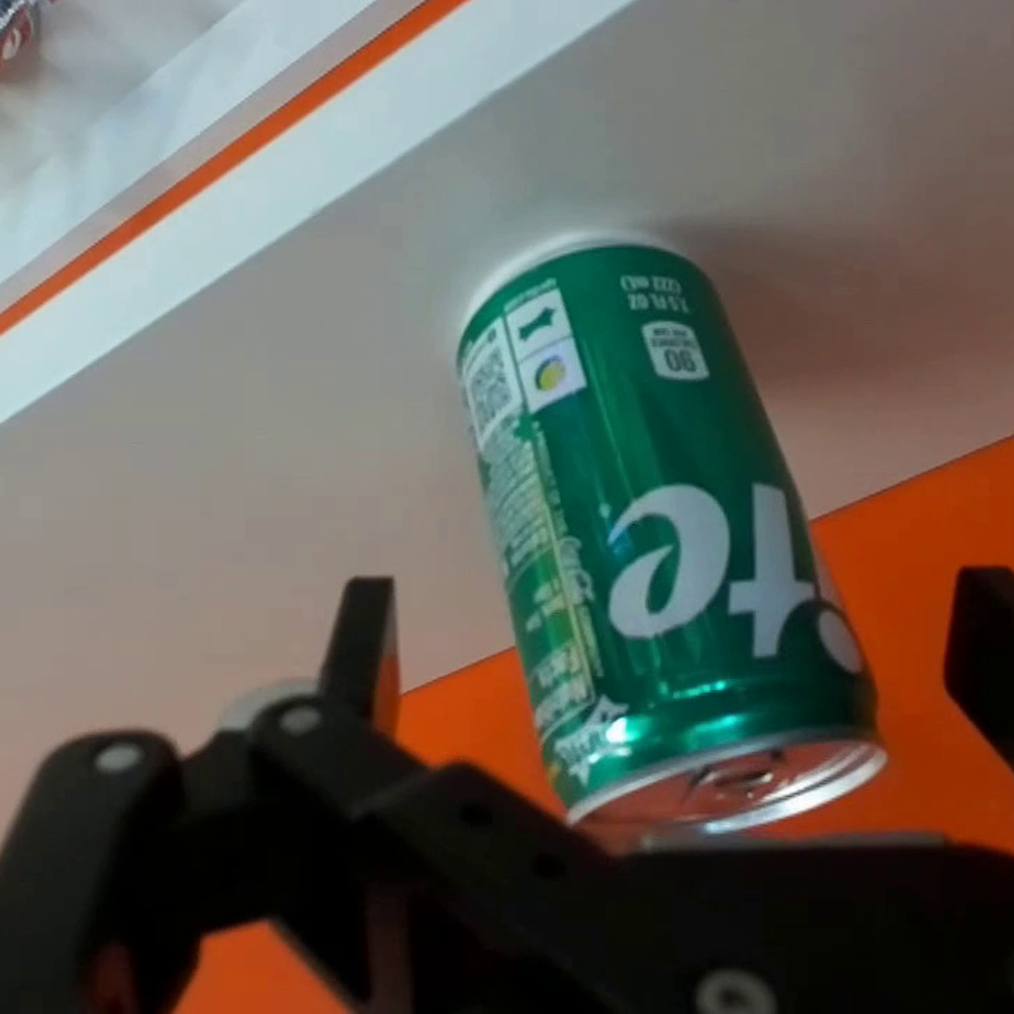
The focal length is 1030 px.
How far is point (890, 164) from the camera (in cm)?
20.6
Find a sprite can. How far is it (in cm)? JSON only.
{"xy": [661, 465], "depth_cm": 17.0}
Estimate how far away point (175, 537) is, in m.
0.268
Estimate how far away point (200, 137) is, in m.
0.639
